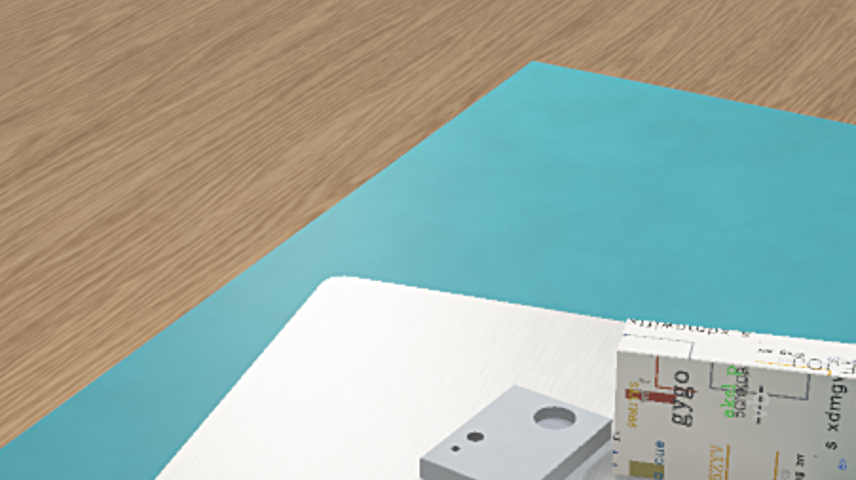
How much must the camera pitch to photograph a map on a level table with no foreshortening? 63 deg
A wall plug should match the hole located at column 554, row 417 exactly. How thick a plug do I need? 1.0 in
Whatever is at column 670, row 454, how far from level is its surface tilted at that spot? 90 deg
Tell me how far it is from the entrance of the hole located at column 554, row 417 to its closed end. 0.3 in
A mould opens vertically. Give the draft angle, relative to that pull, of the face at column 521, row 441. 90 deg
